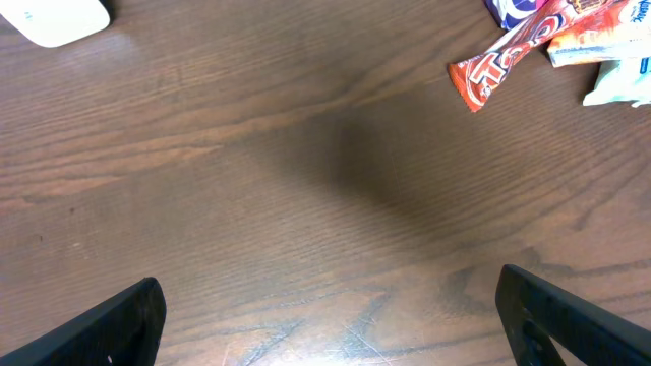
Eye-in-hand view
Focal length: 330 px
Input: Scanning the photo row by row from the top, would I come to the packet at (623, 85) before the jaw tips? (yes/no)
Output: yes
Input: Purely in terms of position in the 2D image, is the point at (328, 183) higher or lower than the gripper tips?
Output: higher
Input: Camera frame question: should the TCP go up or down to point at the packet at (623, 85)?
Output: up
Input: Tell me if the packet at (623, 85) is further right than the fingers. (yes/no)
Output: yes
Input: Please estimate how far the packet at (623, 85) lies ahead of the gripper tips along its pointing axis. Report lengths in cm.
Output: around 23.6 centimeters
